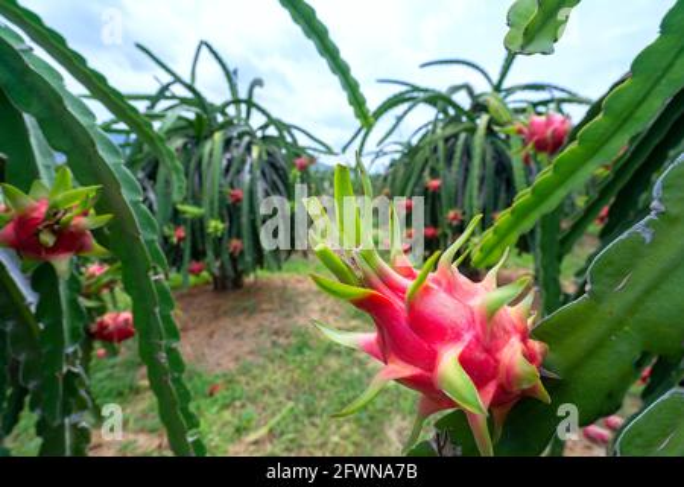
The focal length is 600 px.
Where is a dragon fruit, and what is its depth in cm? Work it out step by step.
Position in the image: (430, 324)
Opposite edges: (306, 203), (546, 401)
Span in the image = √((546 - 306)² + (401 - 203)²) = 311 px
Actual span ≈ 16.0 cm
Distance from the camera = focal length × actual span / span in the image = 600 × 16.0 / 311 = 30.9 cm
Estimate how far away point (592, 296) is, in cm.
33.6
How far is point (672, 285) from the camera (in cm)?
32.5
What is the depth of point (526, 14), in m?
0.352
